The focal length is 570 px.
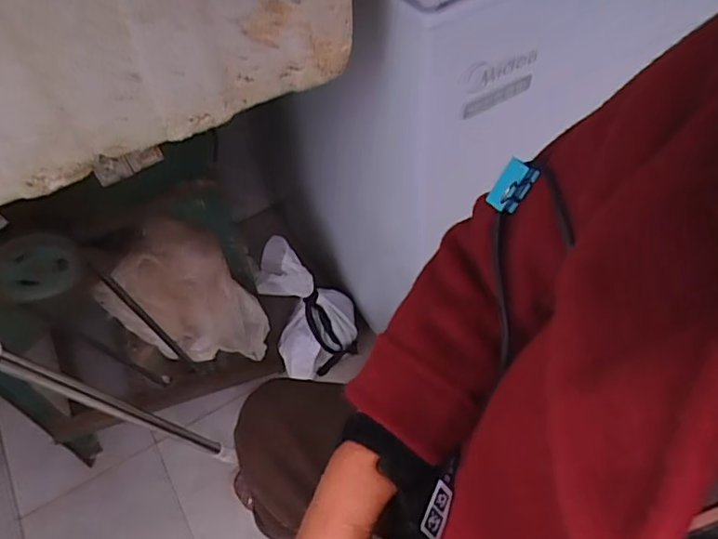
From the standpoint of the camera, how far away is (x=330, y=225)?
3.497 ft

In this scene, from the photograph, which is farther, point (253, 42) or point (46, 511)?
point (46, 511)

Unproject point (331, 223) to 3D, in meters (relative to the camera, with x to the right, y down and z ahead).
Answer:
(-0.051, -0.086, 1.059)

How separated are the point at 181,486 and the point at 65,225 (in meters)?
0.595

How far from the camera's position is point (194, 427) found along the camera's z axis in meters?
1.147

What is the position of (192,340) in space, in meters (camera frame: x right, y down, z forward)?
(-0.278, 0.119, 0.954)

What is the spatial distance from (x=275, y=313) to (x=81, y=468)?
1.533 ft

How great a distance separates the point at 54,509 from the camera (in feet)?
3.380

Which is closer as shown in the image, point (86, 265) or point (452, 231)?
point (452, 231)

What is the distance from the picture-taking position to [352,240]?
111.0 centimetres

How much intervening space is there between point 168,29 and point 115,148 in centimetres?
11.2

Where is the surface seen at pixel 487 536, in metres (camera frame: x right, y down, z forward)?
(0.058, 0.120, 0.256)

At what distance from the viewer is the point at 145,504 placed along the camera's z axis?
1.044 m

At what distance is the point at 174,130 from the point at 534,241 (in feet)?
1.042

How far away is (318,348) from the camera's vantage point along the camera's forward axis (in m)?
1.095

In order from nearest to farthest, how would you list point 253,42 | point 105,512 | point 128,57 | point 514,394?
1. point 514,394
2. point 128,57
3. point 253,42
4. point 105,512

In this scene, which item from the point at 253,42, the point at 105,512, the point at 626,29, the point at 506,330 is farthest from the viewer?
the point at 105,512

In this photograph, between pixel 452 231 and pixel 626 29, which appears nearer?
pixel 452 231

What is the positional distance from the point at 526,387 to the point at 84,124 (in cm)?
37.7

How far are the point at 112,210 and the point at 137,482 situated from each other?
1.956ft

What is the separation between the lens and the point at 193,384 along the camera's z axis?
109.1cm

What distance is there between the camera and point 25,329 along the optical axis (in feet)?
2.445

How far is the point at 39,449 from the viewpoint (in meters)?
1.114
